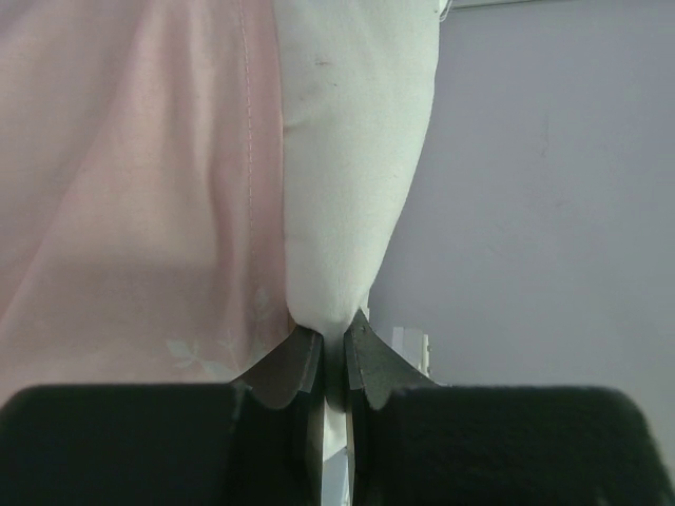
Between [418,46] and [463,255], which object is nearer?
[418,46]

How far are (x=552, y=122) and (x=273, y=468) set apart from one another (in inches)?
33.46

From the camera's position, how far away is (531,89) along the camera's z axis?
75.7cm

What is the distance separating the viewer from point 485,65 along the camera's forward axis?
0.80 meters

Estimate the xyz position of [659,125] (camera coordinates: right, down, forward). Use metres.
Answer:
(0.533, -0.219, 0.657)

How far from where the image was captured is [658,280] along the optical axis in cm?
67.5

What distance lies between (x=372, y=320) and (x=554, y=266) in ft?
1.38

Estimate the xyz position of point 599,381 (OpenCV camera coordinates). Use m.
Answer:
(0.482, 0.216, 0.731)

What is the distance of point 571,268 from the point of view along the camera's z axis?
74.9 cm

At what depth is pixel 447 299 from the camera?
0.89 m

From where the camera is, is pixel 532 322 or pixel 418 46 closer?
pixel 418 46

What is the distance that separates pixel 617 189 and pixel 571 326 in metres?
0.26

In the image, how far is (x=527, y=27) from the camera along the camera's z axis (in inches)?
29.44

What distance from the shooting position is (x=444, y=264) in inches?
34.89

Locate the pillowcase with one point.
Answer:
(138, 179)

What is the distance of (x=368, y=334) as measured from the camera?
106mm

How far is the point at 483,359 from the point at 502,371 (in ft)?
0.14

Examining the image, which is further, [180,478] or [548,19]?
[548,19]
